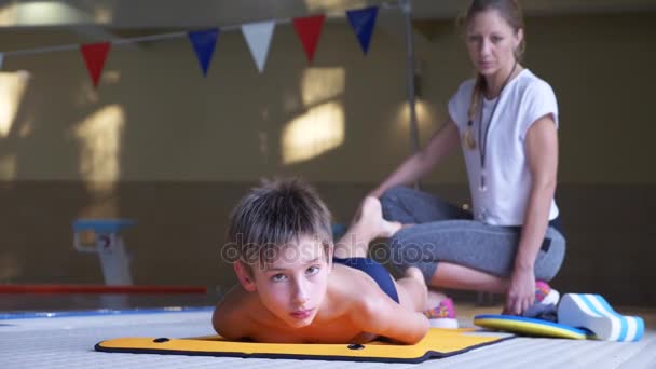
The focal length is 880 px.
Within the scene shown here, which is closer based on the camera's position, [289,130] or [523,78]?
[523,78]

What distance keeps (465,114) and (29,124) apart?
18.5 ft

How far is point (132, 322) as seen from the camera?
2.87m

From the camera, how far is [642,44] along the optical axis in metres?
6.45

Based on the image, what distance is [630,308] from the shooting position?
548cm

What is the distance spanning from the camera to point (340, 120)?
7078mm

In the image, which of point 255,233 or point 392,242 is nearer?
point 255,233

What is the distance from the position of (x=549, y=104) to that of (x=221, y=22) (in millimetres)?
3595

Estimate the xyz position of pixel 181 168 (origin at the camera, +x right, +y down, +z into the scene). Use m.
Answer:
(-1.24, -0.13, 7.50)

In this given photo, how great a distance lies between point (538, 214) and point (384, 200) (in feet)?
1.63

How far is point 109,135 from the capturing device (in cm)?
758

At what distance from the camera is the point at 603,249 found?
6570 millimetres

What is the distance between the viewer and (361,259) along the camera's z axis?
2.21 m

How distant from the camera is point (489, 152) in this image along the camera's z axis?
2.79 m

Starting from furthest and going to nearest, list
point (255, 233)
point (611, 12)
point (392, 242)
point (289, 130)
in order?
point (289, 130)
point (611, 12)
point (392, 242)
point (255, 233)

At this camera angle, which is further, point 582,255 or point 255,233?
point 582,255

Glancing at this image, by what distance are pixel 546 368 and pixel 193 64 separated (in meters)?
6.21

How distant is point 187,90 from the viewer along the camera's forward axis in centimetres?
747

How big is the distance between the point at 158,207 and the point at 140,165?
15.4 inches

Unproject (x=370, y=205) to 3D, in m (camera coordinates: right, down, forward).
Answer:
(0.13, 0.06, 2.66)

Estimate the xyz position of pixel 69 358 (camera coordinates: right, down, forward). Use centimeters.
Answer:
(-48, 33, 165)

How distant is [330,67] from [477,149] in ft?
14.3

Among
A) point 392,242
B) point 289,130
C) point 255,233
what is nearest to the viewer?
point 255,233
